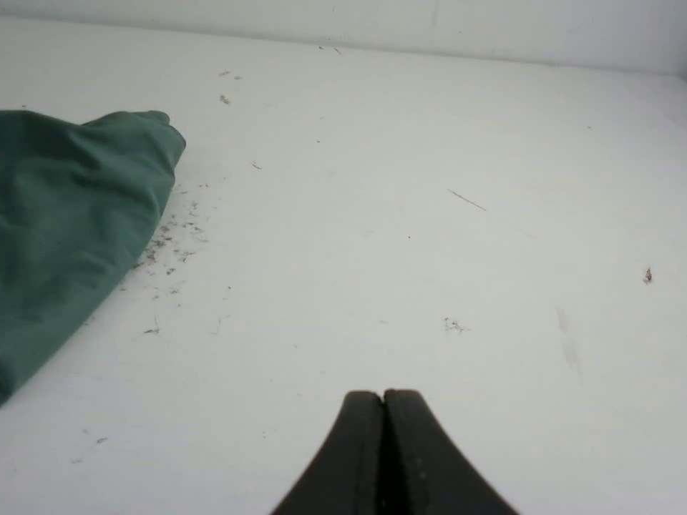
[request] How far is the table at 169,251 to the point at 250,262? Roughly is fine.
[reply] 5 centimetres
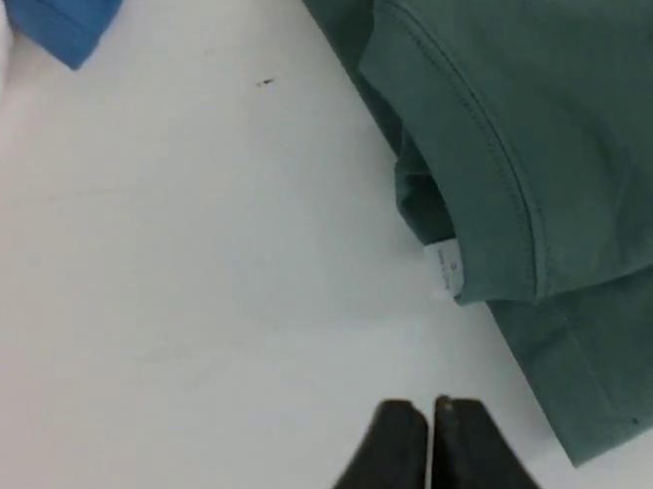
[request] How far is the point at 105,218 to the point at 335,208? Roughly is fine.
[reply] 9 centimetres
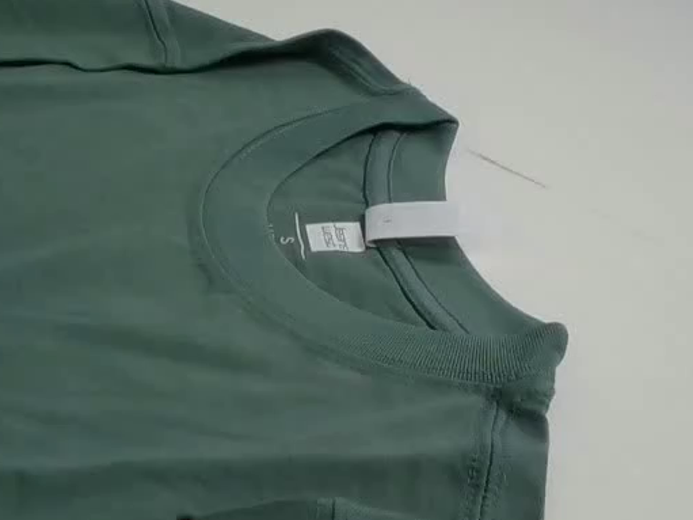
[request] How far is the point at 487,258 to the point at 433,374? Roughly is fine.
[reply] 8 centimetres
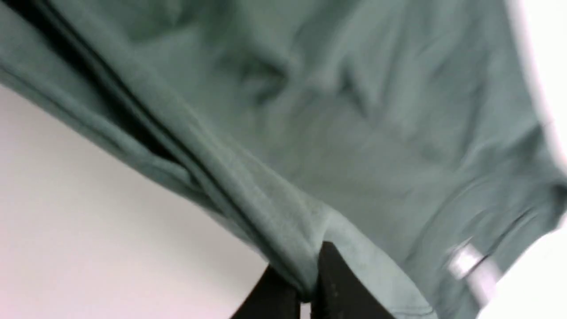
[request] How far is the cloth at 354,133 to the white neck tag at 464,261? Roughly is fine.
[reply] 15 centimetres
